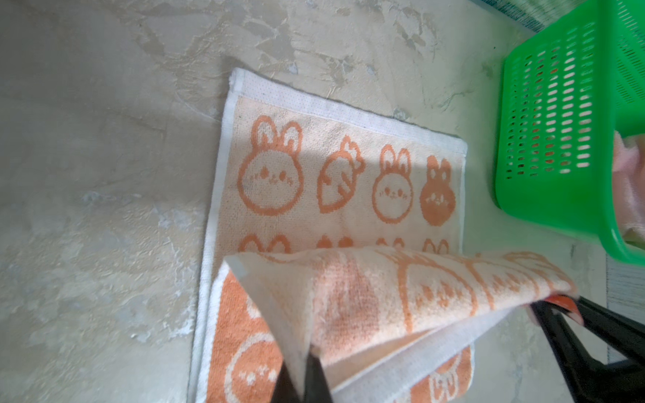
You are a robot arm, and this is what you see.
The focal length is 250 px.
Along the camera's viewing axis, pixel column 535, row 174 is 26.8 cm out.
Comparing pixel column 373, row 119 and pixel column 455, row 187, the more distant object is pixel column 455, row 187.
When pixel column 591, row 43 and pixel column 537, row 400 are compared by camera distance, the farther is pixel column 537, row 400.
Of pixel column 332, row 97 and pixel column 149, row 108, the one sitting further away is pixel column 332, row 97.
